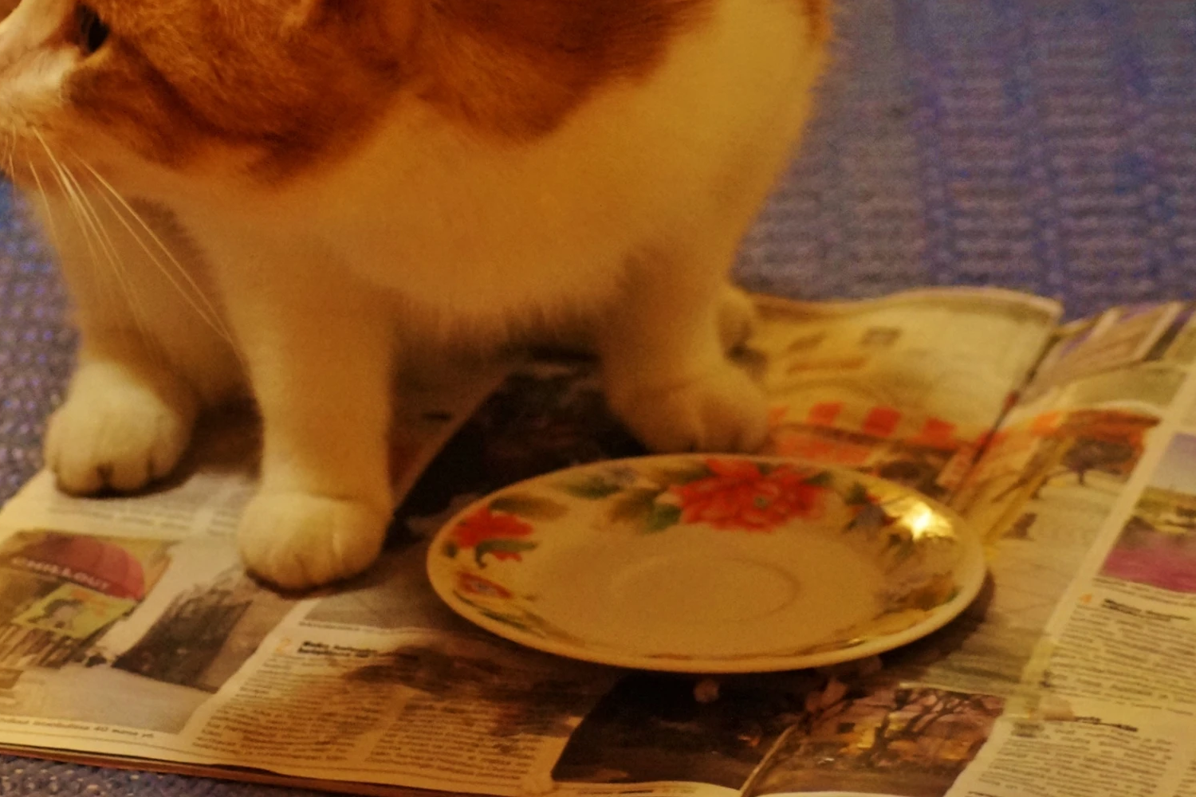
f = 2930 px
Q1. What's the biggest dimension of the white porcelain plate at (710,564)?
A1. I make the white porcelain plate at (710,564) about 15.5 centimeters.

